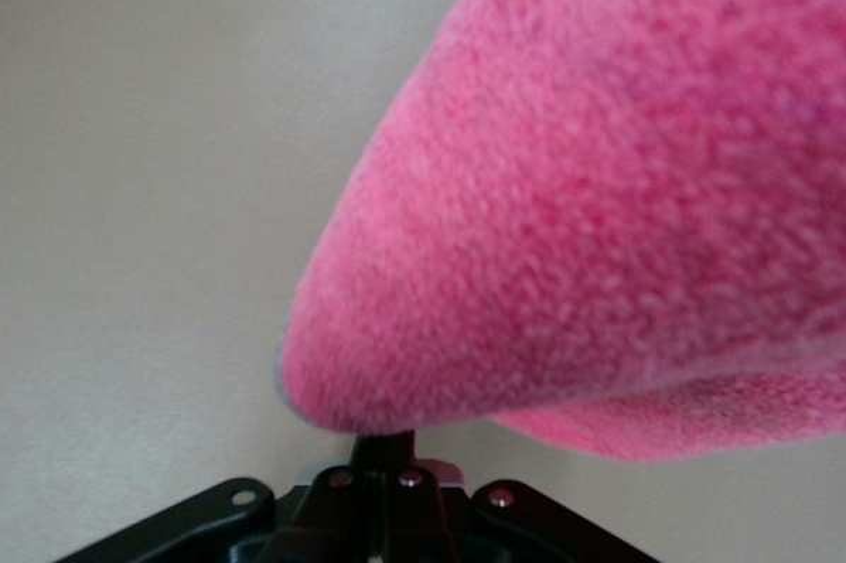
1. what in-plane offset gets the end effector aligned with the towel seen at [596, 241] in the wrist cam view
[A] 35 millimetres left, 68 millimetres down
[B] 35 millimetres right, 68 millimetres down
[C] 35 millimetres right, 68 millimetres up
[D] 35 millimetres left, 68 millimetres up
C
